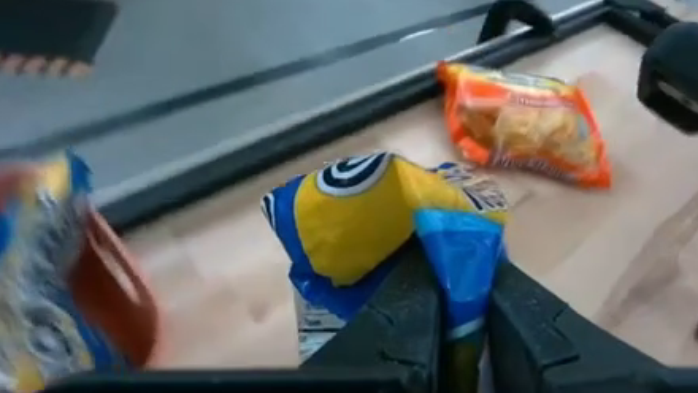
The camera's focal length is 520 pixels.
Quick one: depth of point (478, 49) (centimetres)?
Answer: It's roughly 49.9 centimetres from the lens.
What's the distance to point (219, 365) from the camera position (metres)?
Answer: 0.284 metres.
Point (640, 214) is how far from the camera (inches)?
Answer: It's roughly 15.2 inches from the lens.
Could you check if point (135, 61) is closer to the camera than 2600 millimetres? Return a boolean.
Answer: True
